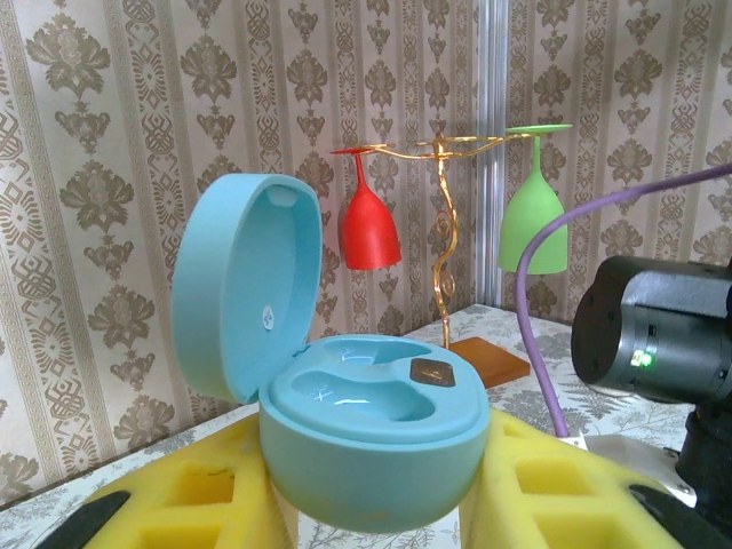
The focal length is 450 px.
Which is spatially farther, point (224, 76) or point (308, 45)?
point (308, 45)

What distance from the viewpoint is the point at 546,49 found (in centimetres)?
80.1

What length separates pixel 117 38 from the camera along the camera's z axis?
1.504 ft

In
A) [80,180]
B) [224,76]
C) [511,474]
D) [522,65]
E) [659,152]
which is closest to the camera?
[511,474]

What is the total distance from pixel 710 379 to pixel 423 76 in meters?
0.692

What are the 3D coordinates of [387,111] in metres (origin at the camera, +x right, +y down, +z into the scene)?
(0.028, -0.267, 0.727)

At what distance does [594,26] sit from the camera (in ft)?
2.425

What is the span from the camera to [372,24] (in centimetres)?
67.9

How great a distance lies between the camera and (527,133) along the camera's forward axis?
51.2 cm

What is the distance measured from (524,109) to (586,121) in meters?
0.123

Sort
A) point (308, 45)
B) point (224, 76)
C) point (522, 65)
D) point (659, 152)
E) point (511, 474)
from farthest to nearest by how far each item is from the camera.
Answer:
point (522, 65) > point (659, 152) > point (308, 45) > point (224, 76) > point (511, 474)

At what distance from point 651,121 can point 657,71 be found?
75 millimetres

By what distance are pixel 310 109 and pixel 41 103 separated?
0.317m

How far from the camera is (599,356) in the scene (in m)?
0.227

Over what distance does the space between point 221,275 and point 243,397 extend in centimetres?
2.6

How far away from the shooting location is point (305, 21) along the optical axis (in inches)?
23.72

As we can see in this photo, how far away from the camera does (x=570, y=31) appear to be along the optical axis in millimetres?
767

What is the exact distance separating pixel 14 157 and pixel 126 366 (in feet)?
0.799

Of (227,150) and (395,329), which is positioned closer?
(227,150)

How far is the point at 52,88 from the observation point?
1.407 ft

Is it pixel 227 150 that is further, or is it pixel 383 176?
pixel 383 176

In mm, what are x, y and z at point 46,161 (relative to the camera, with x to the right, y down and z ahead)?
(-319, -112, 434)

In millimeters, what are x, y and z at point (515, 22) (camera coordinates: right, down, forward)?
(274, -476, 831)
